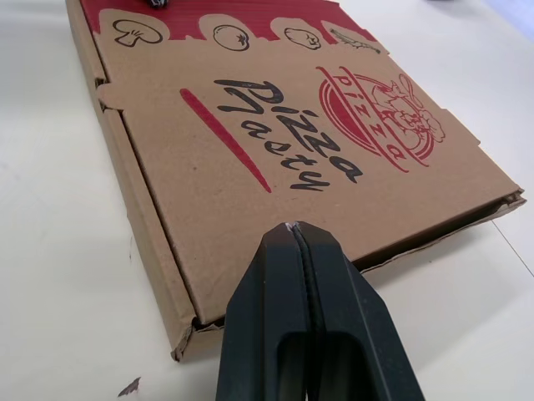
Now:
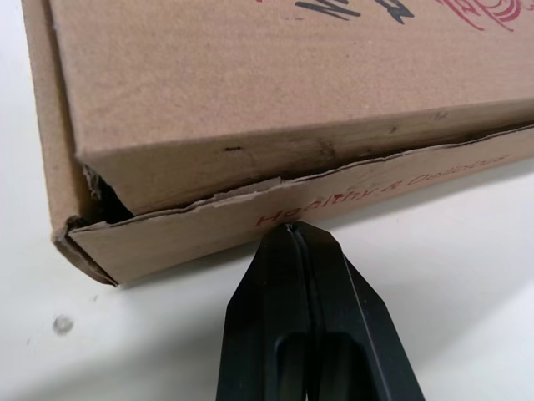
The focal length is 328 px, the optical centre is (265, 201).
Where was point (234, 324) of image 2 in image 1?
on the gripper
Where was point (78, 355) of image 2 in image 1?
out of view
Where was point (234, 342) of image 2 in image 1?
on the gripper
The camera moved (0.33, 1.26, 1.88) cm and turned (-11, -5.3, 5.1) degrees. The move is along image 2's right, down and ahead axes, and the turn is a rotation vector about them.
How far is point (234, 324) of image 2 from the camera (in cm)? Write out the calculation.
Same point in image 1: it moves with the camera, so can't triangulate
Depth by eye ≈ 6.1 cm
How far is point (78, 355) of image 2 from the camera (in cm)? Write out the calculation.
Same point in image 1: out of view, so can't triangulate
Depth by eye ≈ 9.1 cm
